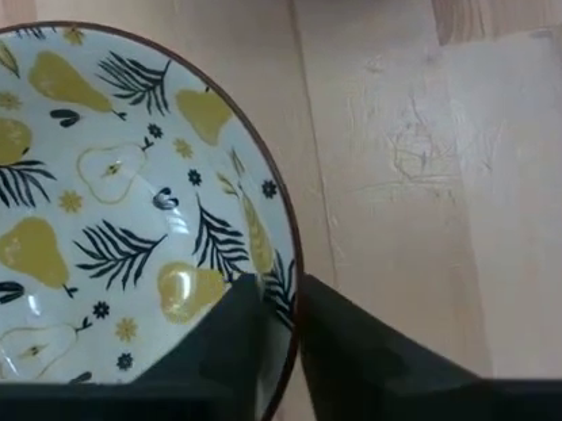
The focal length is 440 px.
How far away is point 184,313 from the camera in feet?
0.435

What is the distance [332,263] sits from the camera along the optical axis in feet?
0.473

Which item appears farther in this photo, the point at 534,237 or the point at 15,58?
the point at 534,237

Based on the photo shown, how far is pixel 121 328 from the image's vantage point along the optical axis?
0.134 m

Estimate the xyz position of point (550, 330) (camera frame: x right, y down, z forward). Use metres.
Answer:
(0.080, 0.036, 0.139)

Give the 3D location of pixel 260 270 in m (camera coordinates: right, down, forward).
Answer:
(-0.006, 0.016, 0.115)

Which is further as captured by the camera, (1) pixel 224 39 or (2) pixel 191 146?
(1) pixel 224 39

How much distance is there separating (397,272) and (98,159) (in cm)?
10.0

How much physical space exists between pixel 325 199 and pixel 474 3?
78 mm

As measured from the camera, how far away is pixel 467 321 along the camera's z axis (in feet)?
0.462

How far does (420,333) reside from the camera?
0.464ft

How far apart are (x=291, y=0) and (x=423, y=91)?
5.3 centimetres

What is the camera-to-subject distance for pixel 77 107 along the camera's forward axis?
11.9 centimetres

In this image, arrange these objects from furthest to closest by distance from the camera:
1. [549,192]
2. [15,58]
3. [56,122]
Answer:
1. [549,192]
2. [56,122]
3. [15,58]

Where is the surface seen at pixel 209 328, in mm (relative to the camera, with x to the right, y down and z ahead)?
(-12, 20, 75)

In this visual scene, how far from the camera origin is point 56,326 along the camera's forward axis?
132 mm

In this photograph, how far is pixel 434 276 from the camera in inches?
5.60

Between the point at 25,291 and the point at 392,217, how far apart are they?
0.390 ft

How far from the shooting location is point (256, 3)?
0.491 ft

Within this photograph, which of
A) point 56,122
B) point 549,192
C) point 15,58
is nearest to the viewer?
point 15,58

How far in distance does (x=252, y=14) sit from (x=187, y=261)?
86 mm

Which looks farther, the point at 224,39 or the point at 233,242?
the point at 224,39

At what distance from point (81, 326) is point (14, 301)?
0.023 meters
